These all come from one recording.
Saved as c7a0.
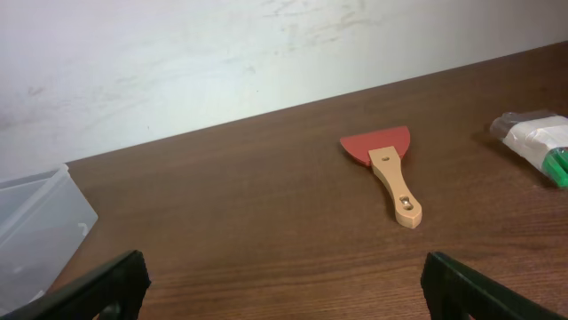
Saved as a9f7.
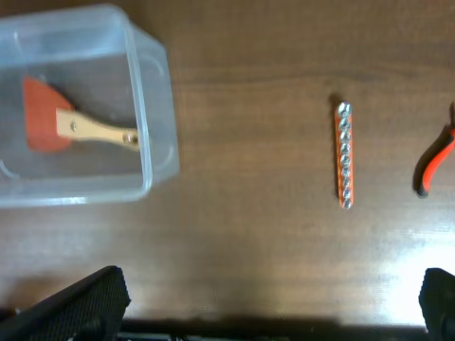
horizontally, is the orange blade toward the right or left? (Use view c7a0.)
Right
